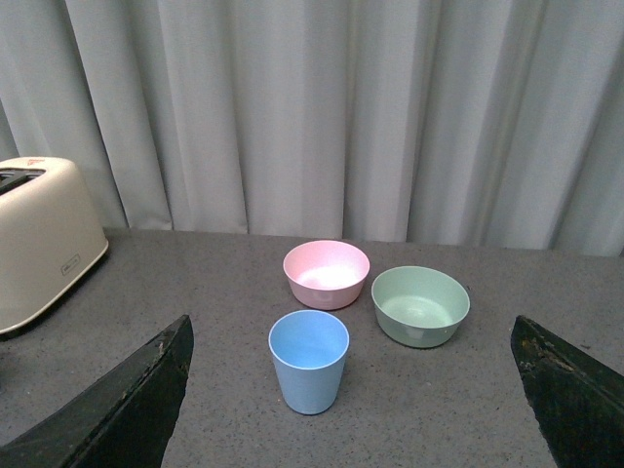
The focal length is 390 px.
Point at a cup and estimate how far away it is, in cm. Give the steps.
Position in the image: (308, 340)
Endpoints: (308, 310), (308, 413)
Apparent size = 413 − 310 = 103 px
True size ≈ 10.0 cm
Distance from the camera = focal length × true size / apparent size = 390 × 10.0 / 103 = 37.9 cm
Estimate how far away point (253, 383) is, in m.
0.420
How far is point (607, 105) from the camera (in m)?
0.562
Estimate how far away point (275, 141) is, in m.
0.613
